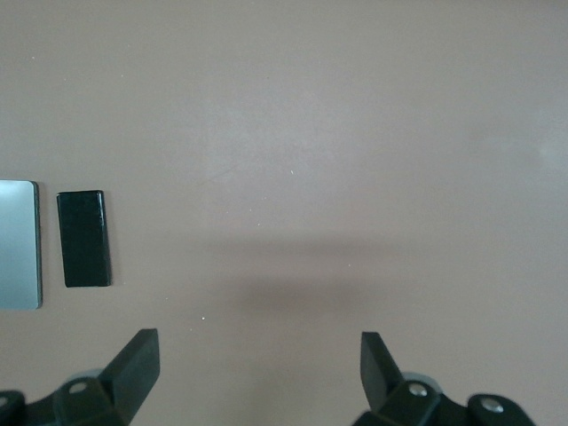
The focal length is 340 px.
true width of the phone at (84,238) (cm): 7.6
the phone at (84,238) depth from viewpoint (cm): 55.6
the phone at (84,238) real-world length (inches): 6.1
